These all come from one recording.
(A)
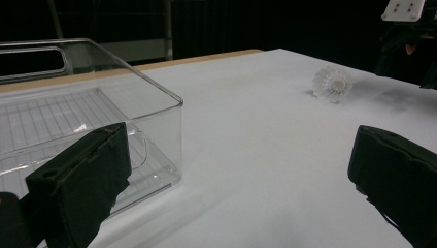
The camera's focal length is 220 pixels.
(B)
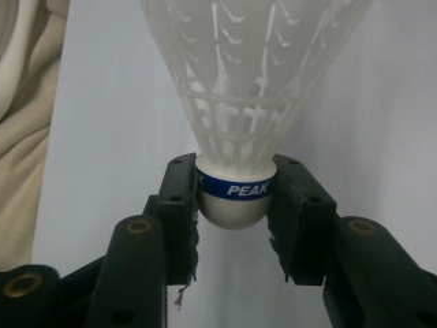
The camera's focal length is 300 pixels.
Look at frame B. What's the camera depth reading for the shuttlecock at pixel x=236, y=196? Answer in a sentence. I'd estimate 7.5 cm.
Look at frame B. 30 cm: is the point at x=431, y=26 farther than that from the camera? No.
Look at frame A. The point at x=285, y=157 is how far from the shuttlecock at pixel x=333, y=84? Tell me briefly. Somewhere around 22.5 cm.
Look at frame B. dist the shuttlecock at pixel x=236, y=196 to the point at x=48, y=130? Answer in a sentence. The distance is about 19.1 cm.
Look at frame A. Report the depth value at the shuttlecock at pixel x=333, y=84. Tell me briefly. 39.6 cm, roughly.
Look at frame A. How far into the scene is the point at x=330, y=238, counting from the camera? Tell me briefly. Depth: 16.8 cm.
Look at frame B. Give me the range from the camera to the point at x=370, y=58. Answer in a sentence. Its depth is about 17.2 cm.
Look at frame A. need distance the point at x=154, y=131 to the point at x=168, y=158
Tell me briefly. Approximately 3.1 cm.
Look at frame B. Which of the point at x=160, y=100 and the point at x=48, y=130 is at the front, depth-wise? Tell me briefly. Closer: the point at x=160, y=100
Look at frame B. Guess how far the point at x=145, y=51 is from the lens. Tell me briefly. Somewhere near 15.9 cm.
